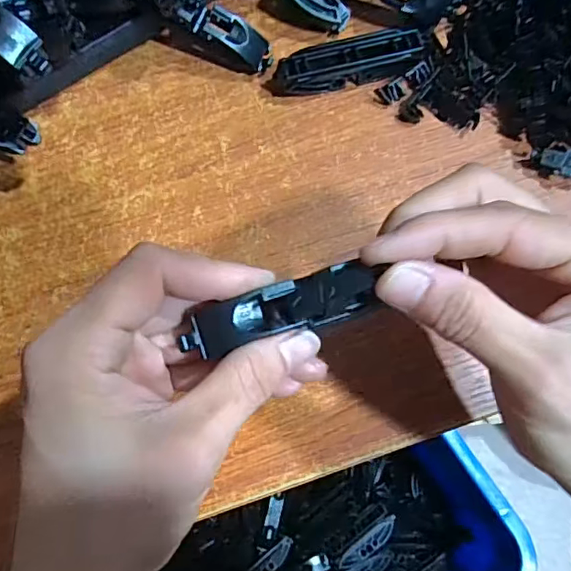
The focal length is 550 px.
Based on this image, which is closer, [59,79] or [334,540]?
[59,79]

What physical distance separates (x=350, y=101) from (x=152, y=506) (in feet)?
0.738

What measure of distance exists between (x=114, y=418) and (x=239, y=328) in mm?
45

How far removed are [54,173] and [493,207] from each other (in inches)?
8.58

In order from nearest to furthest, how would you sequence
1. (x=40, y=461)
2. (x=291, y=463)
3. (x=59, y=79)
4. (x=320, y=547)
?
(x=40, y=461) → (x=291, y=463) → (x=59, y=79) → (x=320, y=547)

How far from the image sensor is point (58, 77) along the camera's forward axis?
27.8 centimetres

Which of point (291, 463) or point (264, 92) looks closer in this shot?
point (291, 463)

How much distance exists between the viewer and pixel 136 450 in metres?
0.148

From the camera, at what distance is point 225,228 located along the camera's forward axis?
0.271 meters

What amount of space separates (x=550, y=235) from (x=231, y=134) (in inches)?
7.04

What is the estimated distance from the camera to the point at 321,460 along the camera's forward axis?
0.240m

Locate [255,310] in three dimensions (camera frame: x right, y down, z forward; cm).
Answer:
(-1.0, 0.8, 17.3)

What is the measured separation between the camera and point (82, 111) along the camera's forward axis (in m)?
0.289

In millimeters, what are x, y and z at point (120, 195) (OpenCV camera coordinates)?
(-83, -45, 276)

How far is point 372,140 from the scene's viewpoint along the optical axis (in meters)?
0.285

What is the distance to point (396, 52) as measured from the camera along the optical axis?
28.3cm

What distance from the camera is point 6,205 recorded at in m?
0.274

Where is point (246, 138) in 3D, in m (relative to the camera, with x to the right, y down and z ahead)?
(-0.020, -0.077, 0.285)

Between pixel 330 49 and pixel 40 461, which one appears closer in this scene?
pixel 40 461

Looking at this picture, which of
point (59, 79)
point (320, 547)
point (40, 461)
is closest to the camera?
point (40, 461)

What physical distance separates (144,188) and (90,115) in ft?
0.171

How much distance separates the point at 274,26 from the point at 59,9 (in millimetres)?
118

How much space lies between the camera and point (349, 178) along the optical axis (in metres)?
0.278
